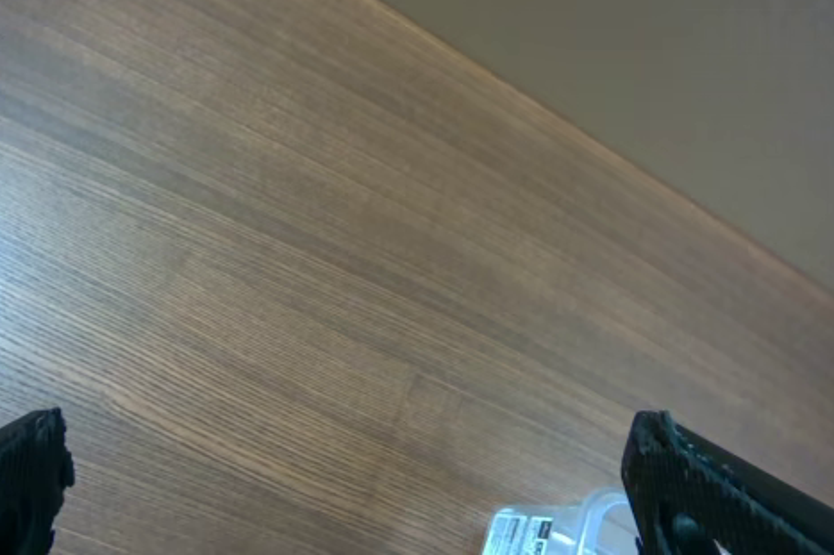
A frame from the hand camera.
Operator: Where is the container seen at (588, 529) left-right relative to the gripper fingers, and how far?
Robot: right 11.5 centimetres
Operator: The container — how far ahead of the fingertips along the approach axis?
Robot: 11.5 centimetres
Operator: which way in the cam pic up or down so the jaws face the container
Robot: down
